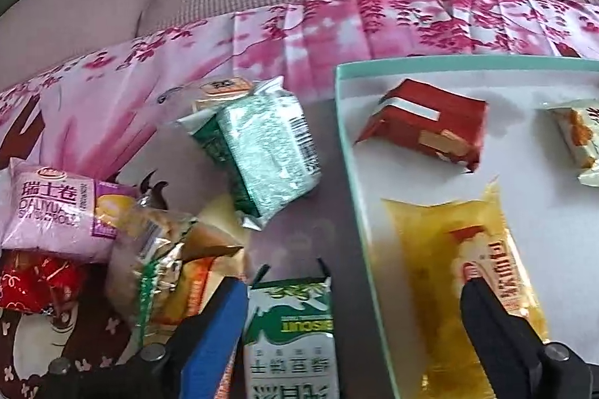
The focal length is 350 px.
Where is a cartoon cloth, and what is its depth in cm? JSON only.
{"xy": [86, 114], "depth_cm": 24.3}
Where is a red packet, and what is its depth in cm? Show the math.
Position in the image: (421, 117)
Edge pixels: (376, 108), (483, 136)
Size in the image = √((483 - 376)² + (136 - 108)²) = 111 px
Real size ≈ 6.7 cm
Distance = focal length × real size / size in the image = 350 × 6.7 / 111 = 21.1 cm
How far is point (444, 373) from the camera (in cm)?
12.8
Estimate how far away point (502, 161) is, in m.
0.22
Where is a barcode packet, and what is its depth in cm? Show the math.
Position in the image: (256, 135)
Edge pixels: (235, 100), (291, 201)
Size in the image = √((291 - 235)² + (201 - 100)²) = 115 px
Real size ≈ 5.8 cm
Distance = focal length × real size / size in the image = 350 × 5.8 / 115 = 17.7 cm
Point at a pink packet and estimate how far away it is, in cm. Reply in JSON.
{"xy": [67, 214], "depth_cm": 13.7}
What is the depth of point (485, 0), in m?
0.34
